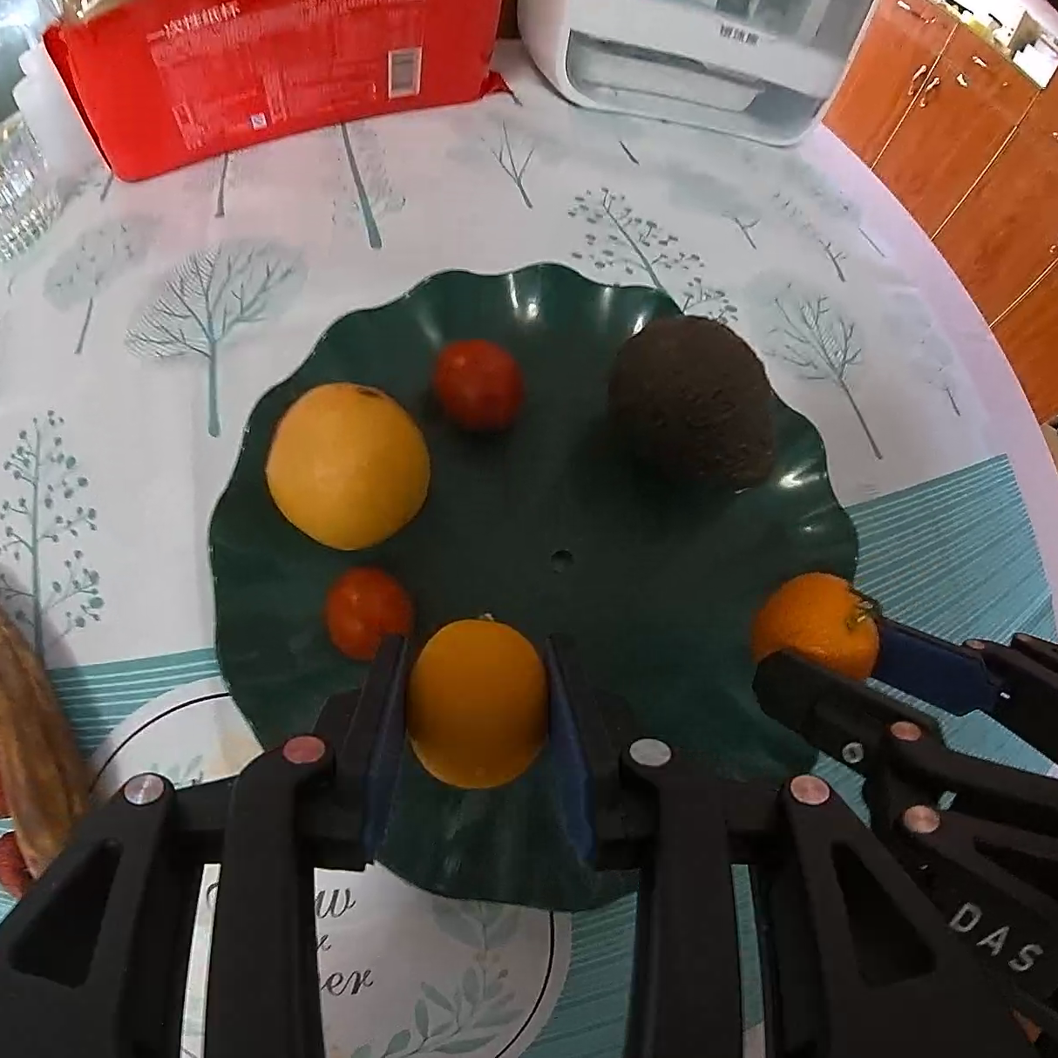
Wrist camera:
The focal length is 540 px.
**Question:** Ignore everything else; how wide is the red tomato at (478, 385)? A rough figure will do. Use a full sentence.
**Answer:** The width of the red tomato at (478, 385) is 3 centimetres.

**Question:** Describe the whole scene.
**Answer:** A dark green plate with a wavy rim sits on a tablecloth printed with trees, holding several pieces of fruit and small tomatoes. Two black grippers reach in from the bottom and right, each at an orange fruit. Behind the plate are a red package and a white appliance or container, with wooden cabinets off to the right.

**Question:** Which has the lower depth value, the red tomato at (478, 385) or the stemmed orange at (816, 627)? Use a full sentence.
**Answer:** Of the red tomato at (478, 385) and the stemmed orange at (816, 627), the camera is closer to the stemmed orange.

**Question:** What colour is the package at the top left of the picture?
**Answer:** Bright red

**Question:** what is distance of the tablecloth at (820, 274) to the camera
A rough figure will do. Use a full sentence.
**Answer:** The z-distance from the camera to the tablecloth at (820, 274) is 27 centimetres.

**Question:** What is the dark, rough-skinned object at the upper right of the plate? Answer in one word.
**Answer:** Avocado

